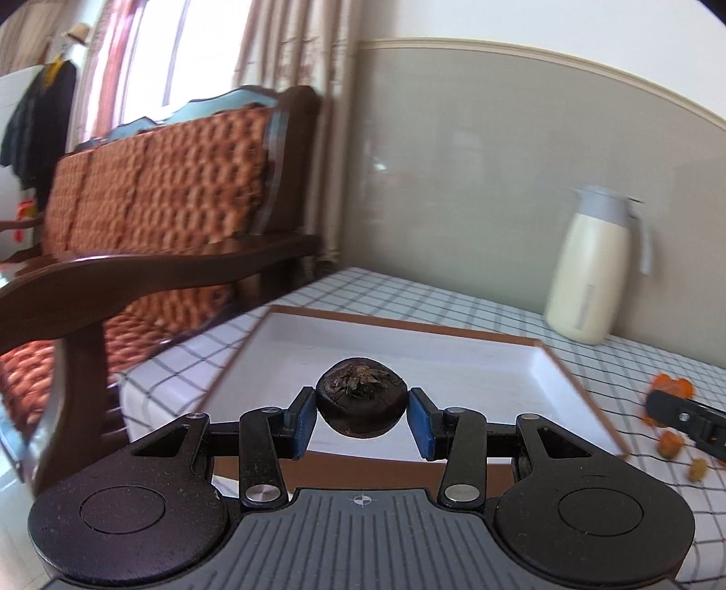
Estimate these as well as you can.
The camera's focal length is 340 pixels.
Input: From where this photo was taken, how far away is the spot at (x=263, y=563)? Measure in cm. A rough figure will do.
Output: 4 centimetres.
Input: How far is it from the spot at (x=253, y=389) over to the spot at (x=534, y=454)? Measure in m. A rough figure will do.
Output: 0.27 metres.
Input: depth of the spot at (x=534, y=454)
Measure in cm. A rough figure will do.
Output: 7 centimetres.
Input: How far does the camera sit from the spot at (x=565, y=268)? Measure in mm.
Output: 516 millimetres.
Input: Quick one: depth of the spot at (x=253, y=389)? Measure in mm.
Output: 297 millimetres.
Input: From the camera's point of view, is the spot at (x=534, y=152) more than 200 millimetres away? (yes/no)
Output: Yes.
